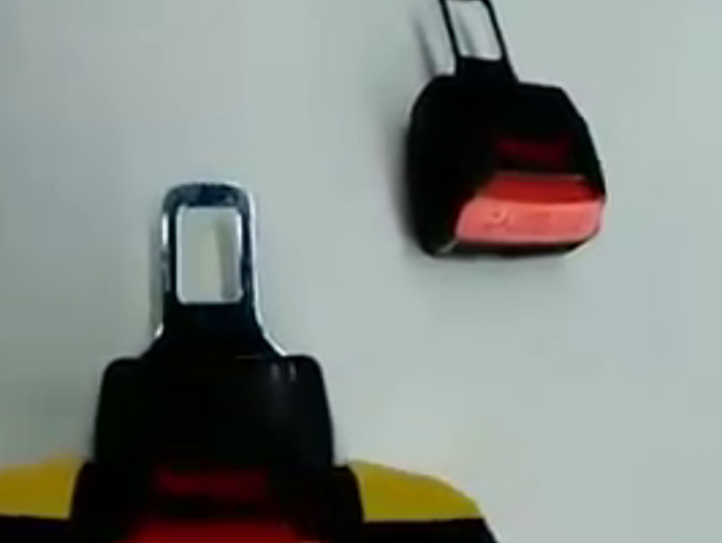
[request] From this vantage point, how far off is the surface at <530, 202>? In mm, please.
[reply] Around 138 millimeters.
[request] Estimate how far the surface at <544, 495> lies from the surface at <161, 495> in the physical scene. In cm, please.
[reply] Approximately 10 centimeters.
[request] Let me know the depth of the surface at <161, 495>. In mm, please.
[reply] About 100 millimeters.
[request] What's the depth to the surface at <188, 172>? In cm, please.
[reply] Somewhere near 14 centimeters.
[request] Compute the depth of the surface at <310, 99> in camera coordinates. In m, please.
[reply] 0.16 meters, roughly.
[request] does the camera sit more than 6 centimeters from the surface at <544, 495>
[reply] Yes.
